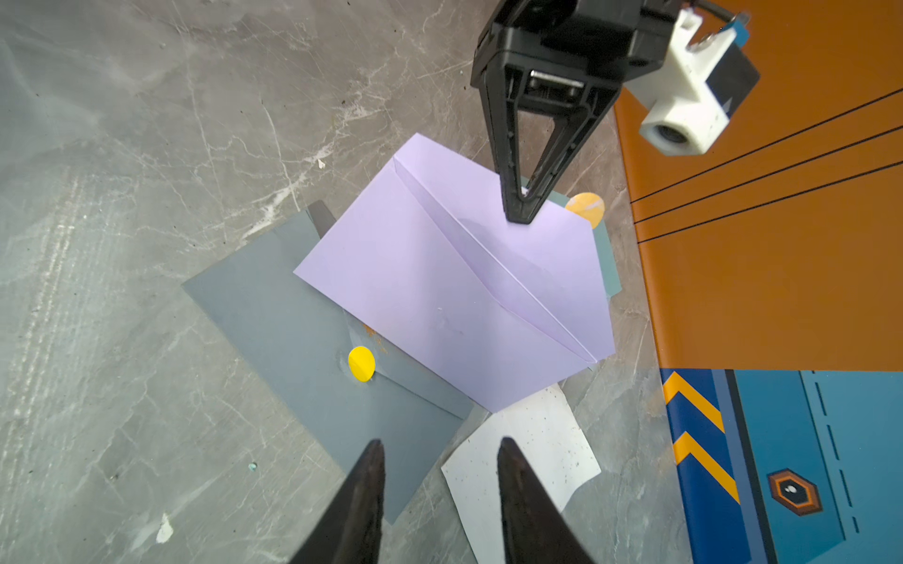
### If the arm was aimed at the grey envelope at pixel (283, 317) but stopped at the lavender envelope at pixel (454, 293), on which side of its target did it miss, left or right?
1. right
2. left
1.

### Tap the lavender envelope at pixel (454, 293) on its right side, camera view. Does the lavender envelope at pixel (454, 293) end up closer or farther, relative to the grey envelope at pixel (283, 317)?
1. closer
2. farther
1.

